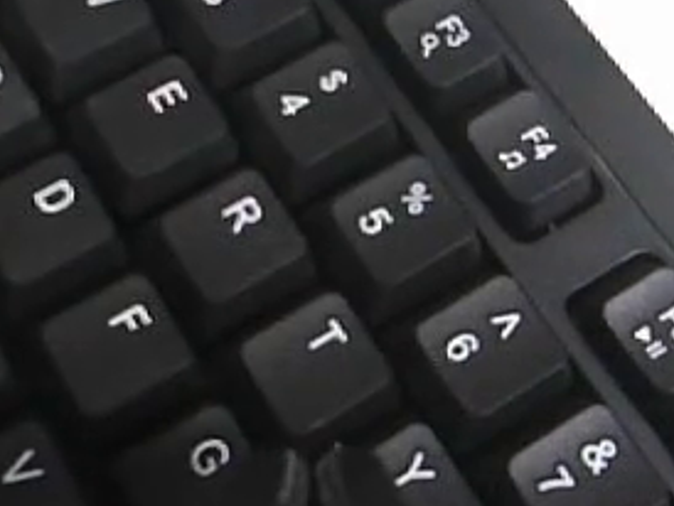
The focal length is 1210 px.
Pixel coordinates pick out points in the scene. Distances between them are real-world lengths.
measured distance point (134, 359) to point (205, 350):
0.9 cm.
depth at point (205, 350):
14.4 cm.
point (483, 38) observed depth:
15.9 cm.
d(point (207, 426), point (483, 38)):
6.2 cm.
point (134, 359) distance from lens:
14.1 cm.
